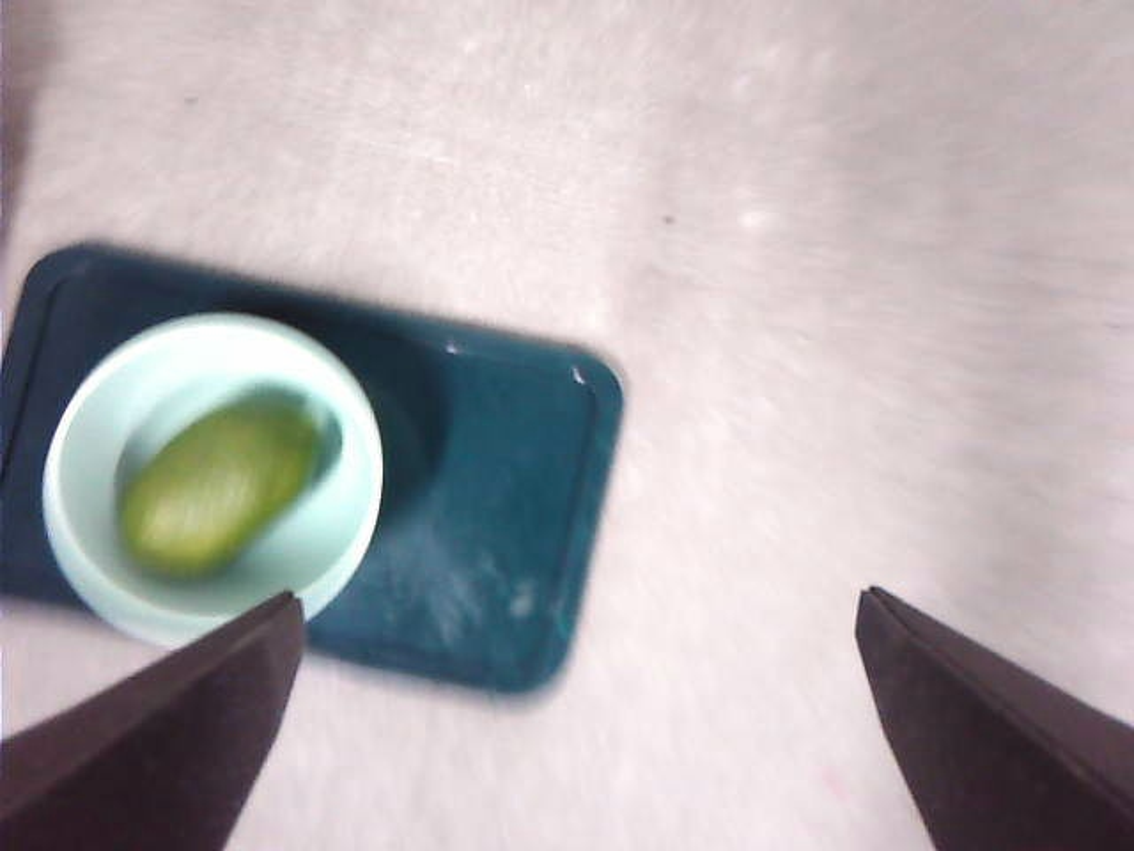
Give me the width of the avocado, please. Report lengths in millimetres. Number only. 48
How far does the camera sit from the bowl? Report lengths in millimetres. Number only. 308
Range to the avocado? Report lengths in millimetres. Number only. 301
